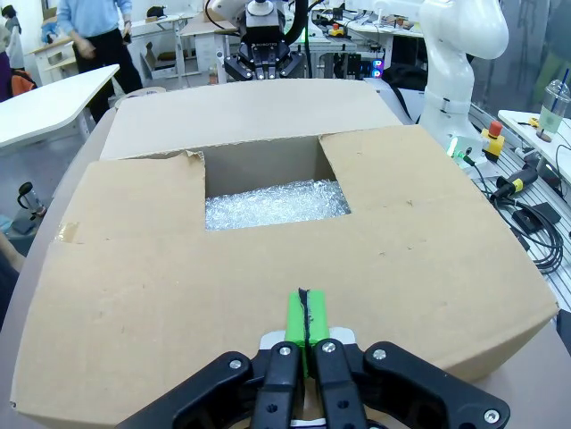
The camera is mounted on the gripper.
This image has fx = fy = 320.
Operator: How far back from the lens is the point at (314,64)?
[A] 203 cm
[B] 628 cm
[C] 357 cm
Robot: A
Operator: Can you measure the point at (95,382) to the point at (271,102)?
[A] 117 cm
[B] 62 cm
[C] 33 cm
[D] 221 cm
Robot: C
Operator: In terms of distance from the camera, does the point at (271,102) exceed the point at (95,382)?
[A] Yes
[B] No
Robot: A
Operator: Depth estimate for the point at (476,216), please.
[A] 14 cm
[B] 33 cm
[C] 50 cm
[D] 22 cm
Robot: D
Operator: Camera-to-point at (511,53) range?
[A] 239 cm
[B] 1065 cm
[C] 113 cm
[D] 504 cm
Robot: A
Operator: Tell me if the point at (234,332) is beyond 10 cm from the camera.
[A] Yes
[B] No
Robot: A
